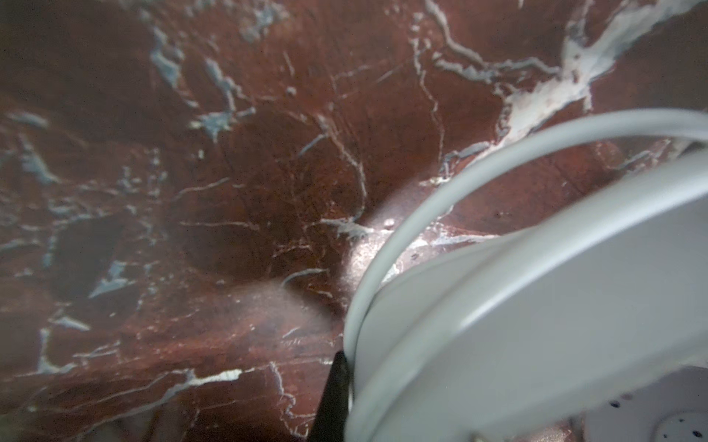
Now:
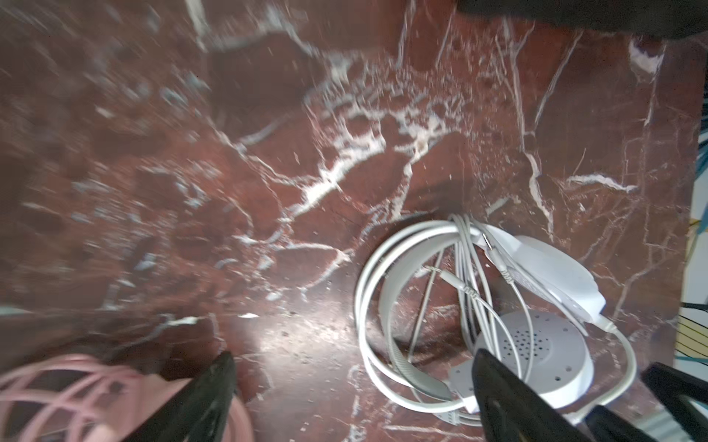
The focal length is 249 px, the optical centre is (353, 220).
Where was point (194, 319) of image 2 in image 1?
[238, 374]
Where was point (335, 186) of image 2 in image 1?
[579, 95]
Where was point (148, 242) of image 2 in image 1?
[99, 233]
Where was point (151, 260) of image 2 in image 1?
[119, 275]
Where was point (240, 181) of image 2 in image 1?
[350, 59]
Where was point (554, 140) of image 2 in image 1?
out of view
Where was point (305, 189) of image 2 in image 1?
[514, 100]
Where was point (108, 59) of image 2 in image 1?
out of view
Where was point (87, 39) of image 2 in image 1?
out of view
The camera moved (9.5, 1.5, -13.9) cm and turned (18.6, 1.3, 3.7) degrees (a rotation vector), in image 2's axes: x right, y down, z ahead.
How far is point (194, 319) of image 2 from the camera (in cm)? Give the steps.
Same point in image 1: (238, 374)
Lens distortion: small, but non-square pixels can throw off triangulation
Depth ≈ 22.1 cm
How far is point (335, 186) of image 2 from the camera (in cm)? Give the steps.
Same point in image 1: (579, 95)
Lens distortion: small, but non-square pixels can throw off triangulation
Depth ≈ 23.8 cm
